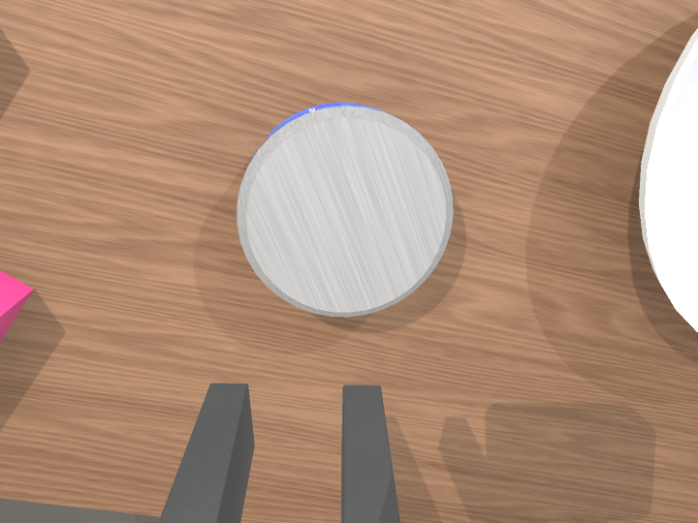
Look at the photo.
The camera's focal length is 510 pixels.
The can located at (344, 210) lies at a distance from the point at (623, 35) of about 14.2 cm.
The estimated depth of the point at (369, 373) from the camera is 26.1 cm.
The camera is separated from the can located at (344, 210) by 19.4 cm.
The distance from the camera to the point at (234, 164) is 21.9 cm.
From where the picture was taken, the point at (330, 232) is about 19.7 cm away.
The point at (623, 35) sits 21.6 cm from the camera.
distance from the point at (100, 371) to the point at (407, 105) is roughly 19.0 cm
